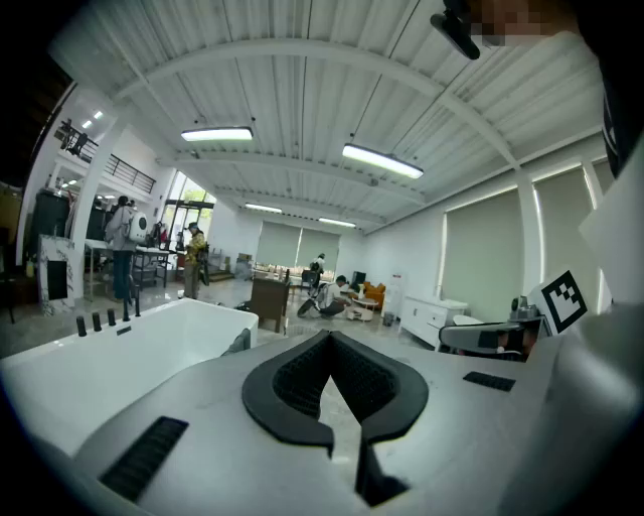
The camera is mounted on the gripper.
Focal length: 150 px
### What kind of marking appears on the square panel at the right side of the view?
It bears a black-and-white blocky marker pattern, similar to a fiducial tag.

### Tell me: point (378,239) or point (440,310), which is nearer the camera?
That would be point (440,310).

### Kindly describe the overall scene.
The scene is a large, bright indoor space with a white ribbed ceiling, long rectangular lights and pale shades covering the windows. A white bathtub with dark fittings stands at the left, a white cabinet is at the right, and several people are standing or crouching farther back. A gripper with dark, textured jaws occupies the foreground.

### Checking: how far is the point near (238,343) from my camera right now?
That's 0.73 m.

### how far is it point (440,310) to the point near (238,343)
That's roughly 2.41 m.

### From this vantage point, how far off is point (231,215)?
I'd estimate 4.96 m.

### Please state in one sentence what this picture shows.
The picture shows a wide-angle view from behind a gripper with black jaws, looking out over a bright, spacious room with a white bathtub, assorted furniture and several people.

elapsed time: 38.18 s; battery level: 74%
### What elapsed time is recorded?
The recorded elapsed time is 38.18 s.

